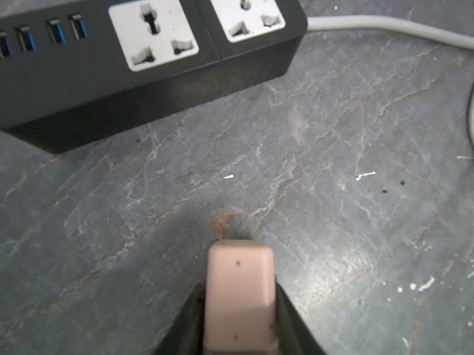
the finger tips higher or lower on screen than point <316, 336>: Higher.
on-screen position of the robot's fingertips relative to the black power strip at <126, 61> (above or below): Below.
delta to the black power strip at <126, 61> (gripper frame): Left 5 centimeters, up 9 centimeters, forward 4 centimeters.
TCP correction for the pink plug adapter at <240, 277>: Right 0 centimeters, up 2 centimeters.
